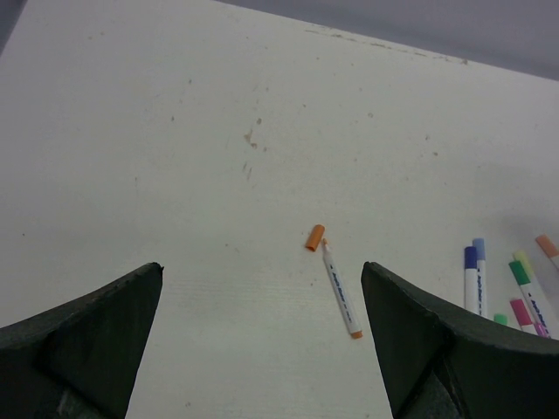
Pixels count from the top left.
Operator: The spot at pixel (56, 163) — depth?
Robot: ~36.0 centimetres.
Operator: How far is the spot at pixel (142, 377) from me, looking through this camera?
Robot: ~30.5 centimetres.
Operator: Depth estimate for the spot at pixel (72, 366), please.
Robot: ~8.2 centimetres.
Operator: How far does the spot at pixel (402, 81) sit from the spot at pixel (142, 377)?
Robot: ~51.9 centimetres.
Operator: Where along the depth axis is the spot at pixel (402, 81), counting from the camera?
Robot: ~52.5 centimetres.
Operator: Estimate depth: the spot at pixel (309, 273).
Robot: ~37.6 centimetres.
